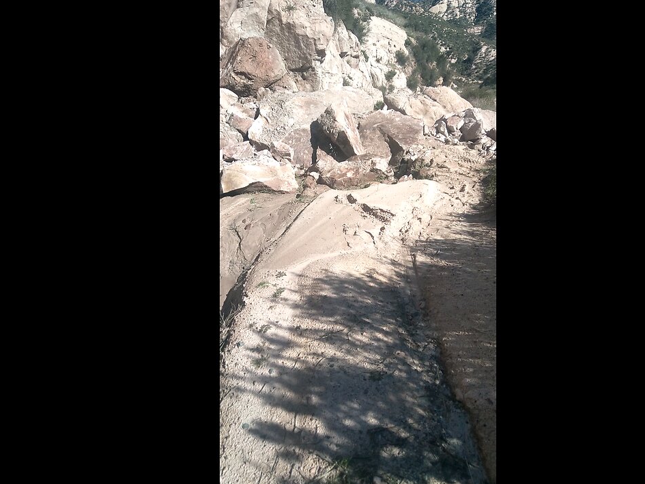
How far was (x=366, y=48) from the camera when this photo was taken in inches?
843

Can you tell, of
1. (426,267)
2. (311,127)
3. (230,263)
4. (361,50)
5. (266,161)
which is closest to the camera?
(426,267)

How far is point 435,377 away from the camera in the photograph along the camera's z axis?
3.98 m

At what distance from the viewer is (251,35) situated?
51.8ft

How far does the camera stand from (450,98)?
47.0ft

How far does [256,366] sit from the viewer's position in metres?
4.43

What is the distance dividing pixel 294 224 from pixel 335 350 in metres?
2.77

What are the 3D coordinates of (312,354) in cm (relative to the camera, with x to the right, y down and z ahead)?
(-9, 96, 443)

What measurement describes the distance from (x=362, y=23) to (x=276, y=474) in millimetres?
22481

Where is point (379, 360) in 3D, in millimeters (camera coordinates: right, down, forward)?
(465, 971, 4251)

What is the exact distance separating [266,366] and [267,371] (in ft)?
0.21

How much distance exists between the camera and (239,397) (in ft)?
13.6

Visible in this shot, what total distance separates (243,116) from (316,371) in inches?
351

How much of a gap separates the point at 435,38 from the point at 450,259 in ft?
73.1

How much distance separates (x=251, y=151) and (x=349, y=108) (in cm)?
388

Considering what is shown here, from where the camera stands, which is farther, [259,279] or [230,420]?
[259,279]

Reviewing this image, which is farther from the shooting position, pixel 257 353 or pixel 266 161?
pixel 266 161

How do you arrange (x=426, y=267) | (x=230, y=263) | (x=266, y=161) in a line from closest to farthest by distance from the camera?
(x=426, y=267)
(x=230, y=263)
(x=266, y=161)

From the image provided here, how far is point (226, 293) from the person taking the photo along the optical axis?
6.29m

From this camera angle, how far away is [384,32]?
23.0m

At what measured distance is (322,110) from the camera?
12.4 meters

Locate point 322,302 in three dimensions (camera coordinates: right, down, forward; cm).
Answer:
(0, 60, 513)

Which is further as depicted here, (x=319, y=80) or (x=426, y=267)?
(x=319, y=80)
